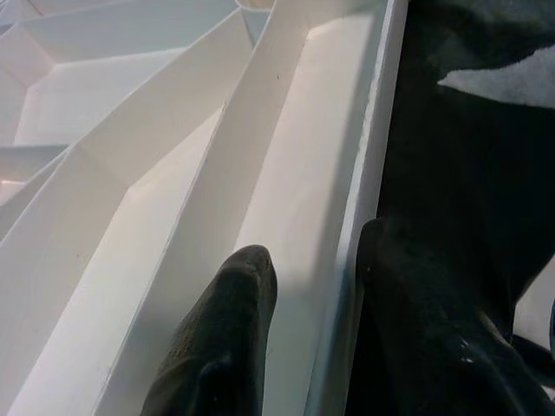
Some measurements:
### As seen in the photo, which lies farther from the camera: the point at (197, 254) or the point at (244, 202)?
That's the point at (244, 202).

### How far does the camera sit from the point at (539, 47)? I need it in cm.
Looks like 14.0 centimeters.

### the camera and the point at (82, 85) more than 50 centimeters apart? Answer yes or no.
No.

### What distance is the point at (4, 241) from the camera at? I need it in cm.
Around 14.2 centimeters.

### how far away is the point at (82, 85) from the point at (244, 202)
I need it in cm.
I get 17.3 centimeters.

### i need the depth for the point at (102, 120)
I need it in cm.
I'd estimate 16.9 centimeters.

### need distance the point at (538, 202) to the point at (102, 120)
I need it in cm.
About 18.4 centimeters.

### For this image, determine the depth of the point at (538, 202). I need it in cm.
It's about 11.3 centimeters away.

